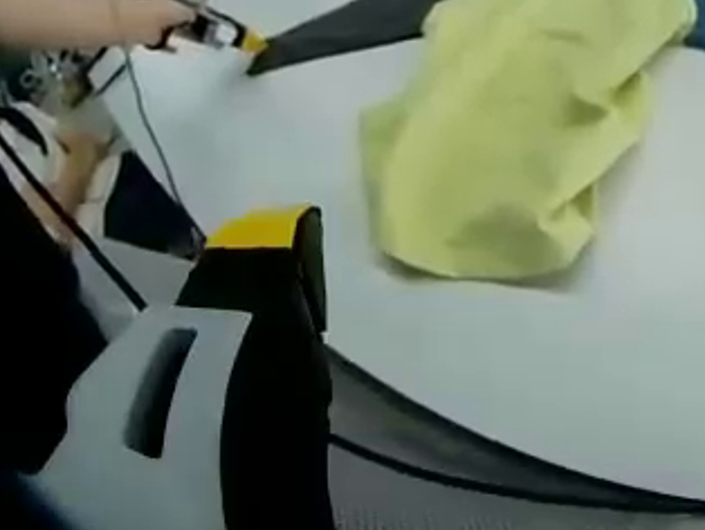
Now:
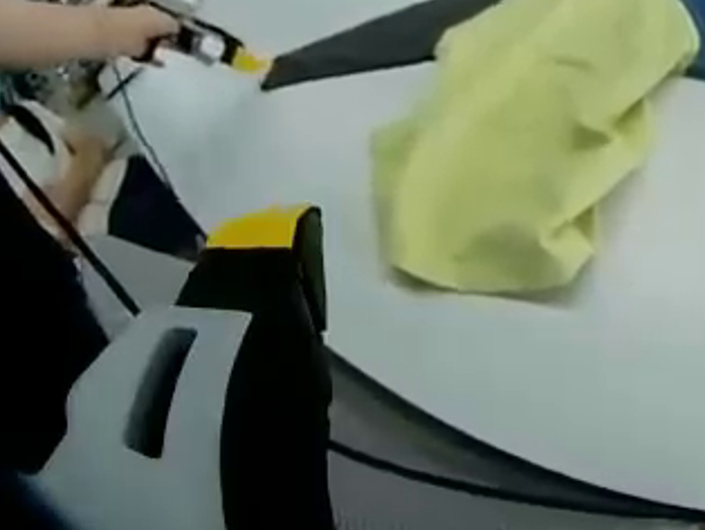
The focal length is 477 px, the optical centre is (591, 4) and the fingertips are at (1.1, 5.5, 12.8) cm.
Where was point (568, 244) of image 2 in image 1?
[568, 226]
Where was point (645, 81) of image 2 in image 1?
[641, 52]
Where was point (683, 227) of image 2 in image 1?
[686, 204]
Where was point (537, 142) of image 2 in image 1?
[530, 118]
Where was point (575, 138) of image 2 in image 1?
[570, 112]
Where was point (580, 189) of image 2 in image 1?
[577, 167]
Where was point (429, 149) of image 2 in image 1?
[418, 128]
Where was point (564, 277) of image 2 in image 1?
[564, 260]
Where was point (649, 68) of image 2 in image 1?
[646, 39]
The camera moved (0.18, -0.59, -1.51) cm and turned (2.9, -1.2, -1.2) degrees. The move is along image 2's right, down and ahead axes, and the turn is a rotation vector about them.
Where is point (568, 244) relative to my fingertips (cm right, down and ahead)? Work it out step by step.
In image 1: (568, 226)
Lens distortion: too large to triangulate
Depth by eye ≈ 26.4 cm
Right of the camera ≈ -1.4 cm
Down from the camera ≈ 14.6 cm
Offset = (right, down, depth) − fingertips = (-1.4, 14.6, 26.4) − (1.1, 5.5, 12.8) = (-2.5, 9.1, 13.6) cm
Between the fingers? no
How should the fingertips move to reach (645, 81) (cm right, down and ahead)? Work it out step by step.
In image 1: (641, 52)
Lens distortion: small
Corrected for the turn = (641, 52) rotated by (-2.9, 1.2, 1.2) degrees = (650, 78)
Disparity in x = 650 − 645 = 5 px, too small to triangulate
Depth by eye ≈ 37.4 cm
Right of the camera = (x − centre x) × depth ÷ focal length = (645 − 591) × 37.4 ÷ 477 = 4.2 cm
Down from the camera = (y − centre y) × depth ÷ focal length = (81 − 4) × 37.4 ÷ 477 = 6.0 cm
Offset = (right, down, depth) − fingertips = (4.2, 6.0, 37.4) − (1.1, 5.5, 12.8) = (3.1, 0.5, 24.6) cm
Between the fingers? no
